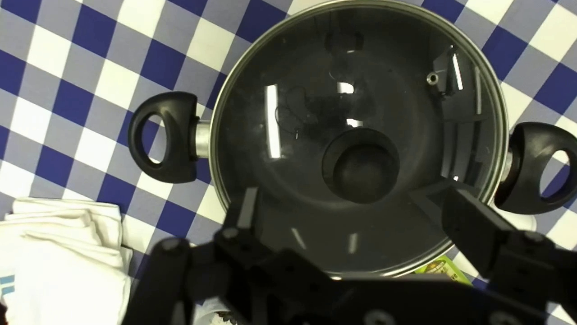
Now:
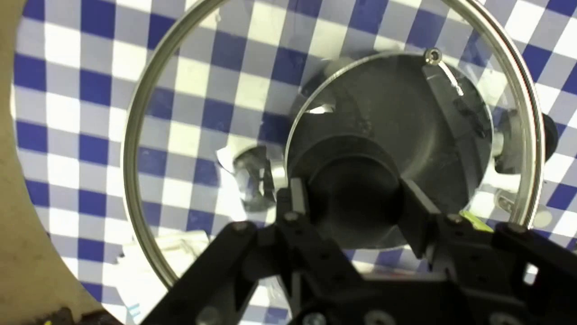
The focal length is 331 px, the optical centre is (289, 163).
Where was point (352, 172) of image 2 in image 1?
moved
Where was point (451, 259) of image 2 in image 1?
on the gripper
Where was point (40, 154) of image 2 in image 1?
out of view
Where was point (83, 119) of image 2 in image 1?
out of view
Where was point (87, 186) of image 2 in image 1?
out of view
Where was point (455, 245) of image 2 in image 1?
on the gripper
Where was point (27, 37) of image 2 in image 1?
out of view
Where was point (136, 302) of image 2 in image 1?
[12, 273]
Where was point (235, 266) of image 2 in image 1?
on the gripper
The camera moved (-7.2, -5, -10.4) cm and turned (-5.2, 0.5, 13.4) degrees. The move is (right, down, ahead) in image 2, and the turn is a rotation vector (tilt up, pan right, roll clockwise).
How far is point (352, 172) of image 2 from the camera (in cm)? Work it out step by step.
Same point in image 1: it moved, so can't triangulate
Depth by eye: about 15.3 cm
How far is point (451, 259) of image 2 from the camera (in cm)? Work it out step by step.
Same point in image 1: it moves with the camera, so can't triangulate
Depth by eye: about 9.8 cm
